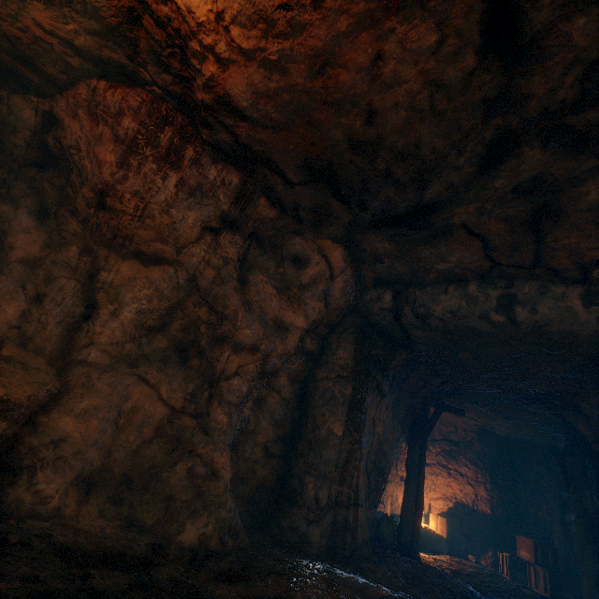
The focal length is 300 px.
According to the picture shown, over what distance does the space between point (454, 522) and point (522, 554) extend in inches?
92.0

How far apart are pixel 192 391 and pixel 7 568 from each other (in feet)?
9.92

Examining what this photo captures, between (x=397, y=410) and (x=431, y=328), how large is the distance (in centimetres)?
329

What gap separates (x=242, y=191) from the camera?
4.80m

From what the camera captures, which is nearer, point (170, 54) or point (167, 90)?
point (170, 54)

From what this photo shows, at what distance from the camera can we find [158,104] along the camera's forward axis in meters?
4.15

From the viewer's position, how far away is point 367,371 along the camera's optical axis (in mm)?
6879

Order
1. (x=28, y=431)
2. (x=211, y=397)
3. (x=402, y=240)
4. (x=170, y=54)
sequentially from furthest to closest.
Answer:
(x=402, y=240) → (x=211, y=397) → (x=170, y=54) → (x=28, y=431)

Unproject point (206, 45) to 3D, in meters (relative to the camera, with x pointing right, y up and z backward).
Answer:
(-0.95, 2.60, -3.06)

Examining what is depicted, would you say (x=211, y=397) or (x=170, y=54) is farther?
(x=211, y=397)

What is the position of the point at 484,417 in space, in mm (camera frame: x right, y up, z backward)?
(6553, -4197, -10617)

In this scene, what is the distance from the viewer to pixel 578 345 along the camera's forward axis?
5.56 m

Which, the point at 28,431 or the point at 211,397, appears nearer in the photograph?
the point at 28,431

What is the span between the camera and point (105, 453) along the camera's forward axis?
3770 mm

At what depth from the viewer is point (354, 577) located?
383 centimetres

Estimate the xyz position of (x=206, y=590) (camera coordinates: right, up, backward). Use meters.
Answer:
(-0.81, -2.54, -2.61)

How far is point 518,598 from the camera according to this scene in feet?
23.5

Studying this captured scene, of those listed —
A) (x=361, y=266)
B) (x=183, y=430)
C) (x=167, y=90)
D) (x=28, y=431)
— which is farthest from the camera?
(x=361, y=266)

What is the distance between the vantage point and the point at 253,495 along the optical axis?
18.2 feet

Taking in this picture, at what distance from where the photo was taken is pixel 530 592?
7.64 m

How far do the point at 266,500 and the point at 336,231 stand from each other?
16.7 feet

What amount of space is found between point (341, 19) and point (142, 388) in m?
5.00

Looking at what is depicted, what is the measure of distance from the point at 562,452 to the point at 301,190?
11640mm
